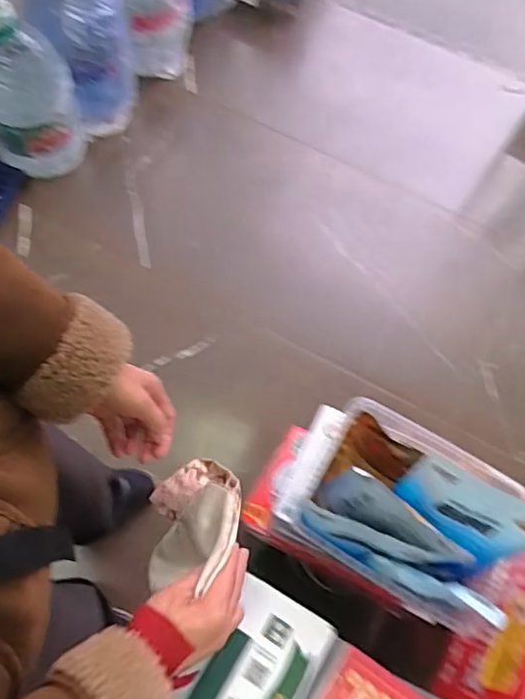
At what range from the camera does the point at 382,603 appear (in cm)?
101.8

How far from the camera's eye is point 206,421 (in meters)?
1.423

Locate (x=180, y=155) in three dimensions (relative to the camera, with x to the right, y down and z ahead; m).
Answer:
(-0.229, -0.545, 1.645)

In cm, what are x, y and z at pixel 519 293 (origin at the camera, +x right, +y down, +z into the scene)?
(70.6, -15.4, 166.0)

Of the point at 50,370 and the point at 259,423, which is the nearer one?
the point at 50,370

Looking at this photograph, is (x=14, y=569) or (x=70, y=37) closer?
(x=14, y=569)

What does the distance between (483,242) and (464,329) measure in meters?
0.291

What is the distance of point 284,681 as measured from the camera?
1.918 feet

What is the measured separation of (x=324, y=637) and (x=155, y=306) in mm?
1043

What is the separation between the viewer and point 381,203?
63.95 inches

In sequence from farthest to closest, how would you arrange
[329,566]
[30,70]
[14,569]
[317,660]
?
[30,70] > [329,566] > [317,660] > [14,569]

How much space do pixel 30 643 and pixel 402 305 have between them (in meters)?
1.295

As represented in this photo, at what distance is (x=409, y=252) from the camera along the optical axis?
1.621m

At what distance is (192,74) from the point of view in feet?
5.701

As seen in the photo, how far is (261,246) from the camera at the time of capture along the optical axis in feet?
5.209

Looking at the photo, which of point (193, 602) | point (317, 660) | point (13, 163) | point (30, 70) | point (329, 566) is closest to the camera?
point (193, 602)

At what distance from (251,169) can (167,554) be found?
1300 mm

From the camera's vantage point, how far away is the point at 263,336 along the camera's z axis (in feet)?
4.969

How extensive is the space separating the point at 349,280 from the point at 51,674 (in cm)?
127.1

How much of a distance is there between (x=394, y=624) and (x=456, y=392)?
61.9cm

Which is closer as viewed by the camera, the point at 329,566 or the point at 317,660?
the point at 317,660

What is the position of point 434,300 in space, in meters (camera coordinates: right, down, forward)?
(0.455, -0.129, 1.586)

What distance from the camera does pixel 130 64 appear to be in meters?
1.597
